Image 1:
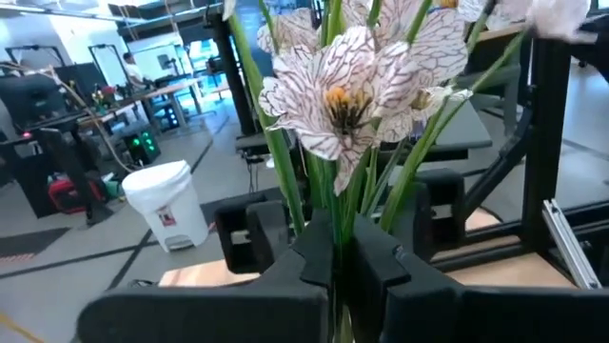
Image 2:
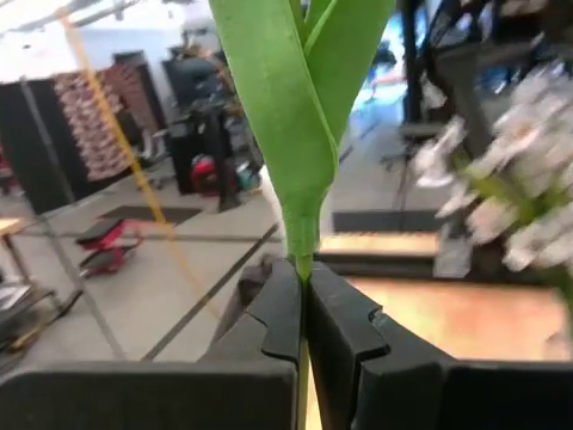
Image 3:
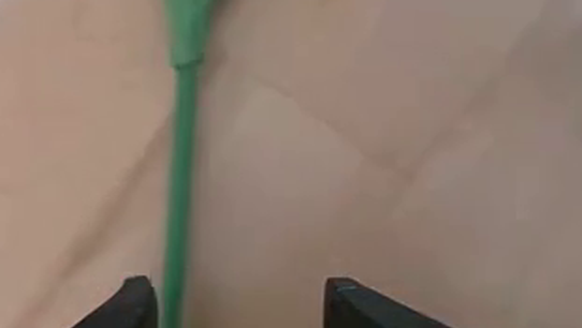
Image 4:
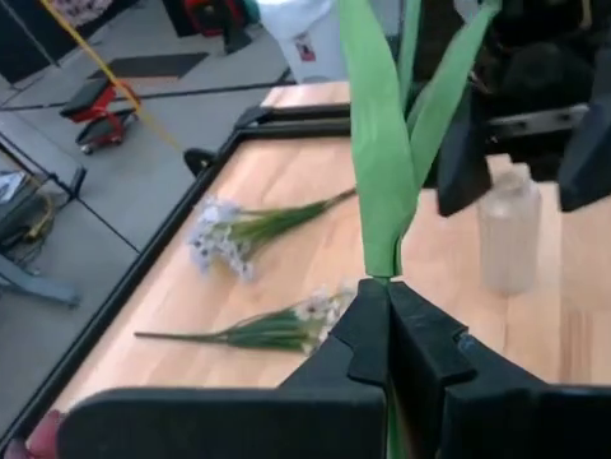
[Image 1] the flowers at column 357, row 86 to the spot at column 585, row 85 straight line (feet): 16
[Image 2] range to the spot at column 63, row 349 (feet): 7
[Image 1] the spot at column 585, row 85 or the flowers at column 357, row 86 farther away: spot at column 585, row 85
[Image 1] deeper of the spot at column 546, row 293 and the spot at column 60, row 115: spot at column 60, row 115
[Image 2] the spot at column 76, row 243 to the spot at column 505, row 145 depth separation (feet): 9
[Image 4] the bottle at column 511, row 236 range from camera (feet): 1
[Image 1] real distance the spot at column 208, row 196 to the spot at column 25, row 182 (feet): 7
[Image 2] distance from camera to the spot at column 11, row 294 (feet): 8
